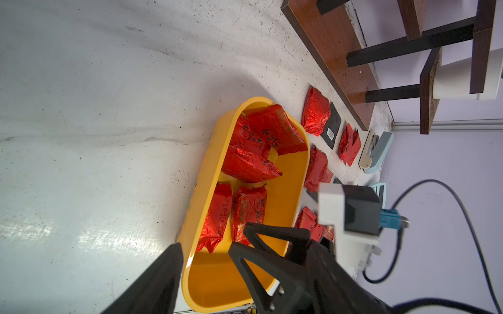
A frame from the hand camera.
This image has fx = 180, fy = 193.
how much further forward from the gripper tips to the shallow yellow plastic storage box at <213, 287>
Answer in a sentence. Projected onto the approach axis, the distance from the fingertips to the shallow yellow plastic storage box at <213, 287> comes to 70 mm.
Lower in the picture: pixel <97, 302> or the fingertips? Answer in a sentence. In the picture, pixel <97, 302> appears lower than the fingertips.
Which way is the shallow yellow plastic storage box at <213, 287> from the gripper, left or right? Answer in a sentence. The shallow yellow plastic storage box at <213, 287> lies to the gripper's left.
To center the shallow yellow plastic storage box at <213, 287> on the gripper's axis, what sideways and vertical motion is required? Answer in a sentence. Aligning the claw with the shallow yellow plastic storage box at <213, 287> in gripper coordinates takes 43 mm to the left and 160 mm down.
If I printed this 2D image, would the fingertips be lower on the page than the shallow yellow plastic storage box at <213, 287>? No.
